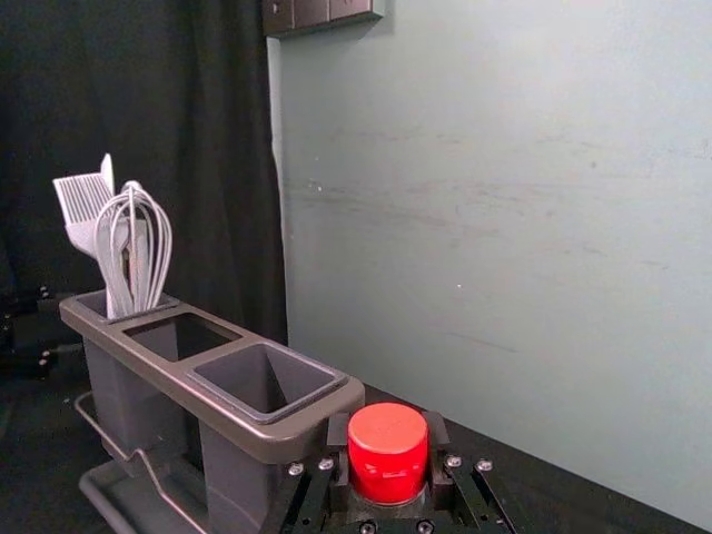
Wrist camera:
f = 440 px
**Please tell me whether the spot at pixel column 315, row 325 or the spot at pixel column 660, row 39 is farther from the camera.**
spot at pixel column 315, row 325

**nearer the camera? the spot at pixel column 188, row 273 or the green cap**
not in view

